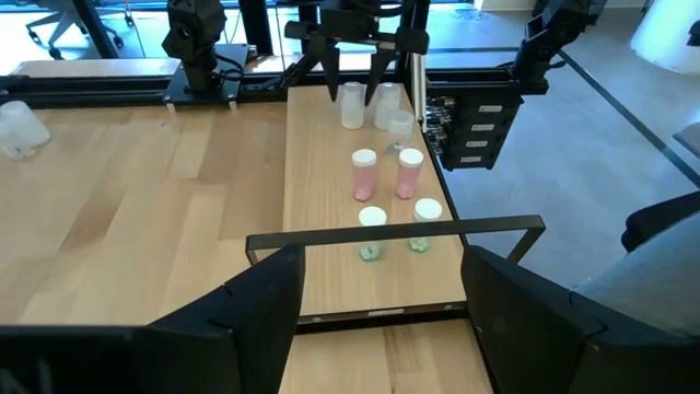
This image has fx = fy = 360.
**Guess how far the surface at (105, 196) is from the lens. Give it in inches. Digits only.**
19.3

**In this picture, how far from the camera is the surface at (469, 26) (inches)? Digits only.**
116.6

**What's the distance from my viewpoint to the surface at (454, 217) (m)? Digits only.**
0.426

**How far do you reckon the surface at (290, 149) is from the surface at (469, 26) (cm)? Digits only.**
302.2

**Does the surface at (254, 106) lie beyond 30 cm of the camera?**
yes

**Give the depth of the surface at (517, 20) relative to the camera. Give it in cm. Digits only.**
310.6

